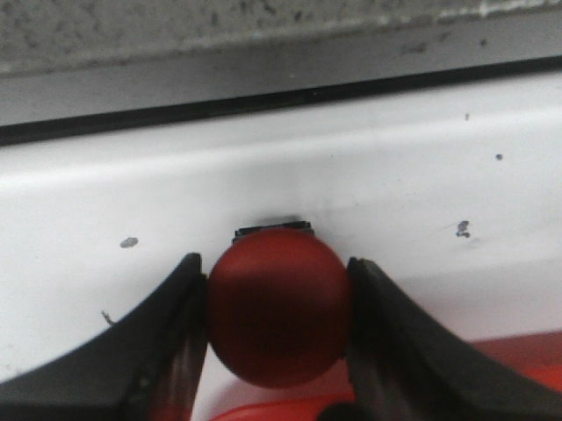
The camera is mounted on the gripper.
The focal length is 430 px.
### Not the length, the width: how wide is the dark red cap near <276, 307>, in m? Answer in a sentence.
The dark red cap near <276, 307> measures 0.035 m across.

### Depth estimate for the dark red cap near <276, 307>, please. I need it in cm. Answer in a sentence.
From the viewpoint of this photo, the dark red cap near <276, 307> is 10.3 cm away.

